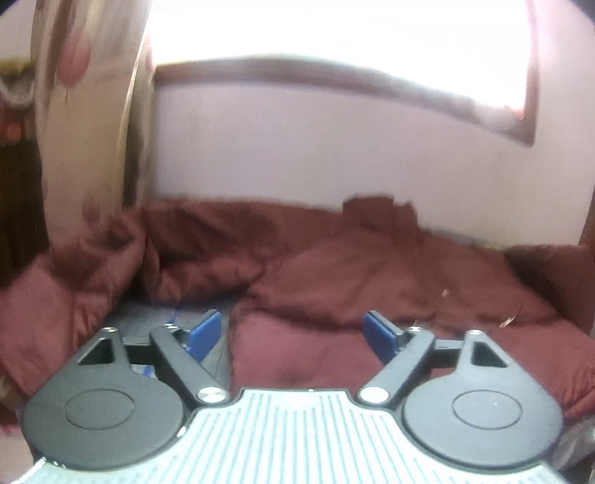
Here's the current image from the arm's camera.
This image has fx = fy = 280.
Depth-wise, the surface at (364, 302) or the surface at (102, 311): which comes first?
The surface at (102, 311).
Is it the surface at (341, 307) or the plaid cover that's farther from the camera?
There isn't a plaid cover in this view.
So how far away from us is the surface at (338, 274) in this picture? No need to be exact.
34 centimeters.
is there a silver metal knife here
Nope.
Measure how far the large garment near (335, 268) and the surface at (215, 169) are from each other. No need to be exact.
50 centimeters.
